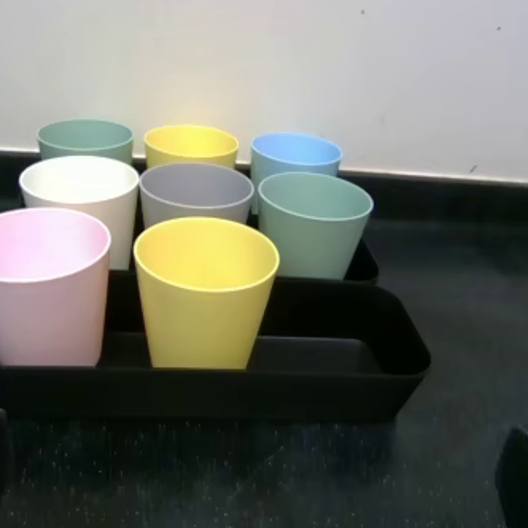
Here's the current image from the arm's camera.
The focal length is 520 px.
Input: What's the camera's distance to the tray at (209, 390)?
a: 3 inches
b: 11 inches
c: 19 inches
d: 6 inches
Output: b: 11 inches
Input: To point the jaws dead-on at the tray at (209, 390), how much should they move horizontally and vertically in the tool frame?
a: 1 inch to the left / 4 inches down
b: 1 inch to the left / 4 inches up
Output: a: 1 inch to the left / 4 inches down
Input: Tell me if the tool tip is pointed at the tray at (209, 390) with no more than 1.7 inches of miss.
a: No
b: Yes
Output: a: No
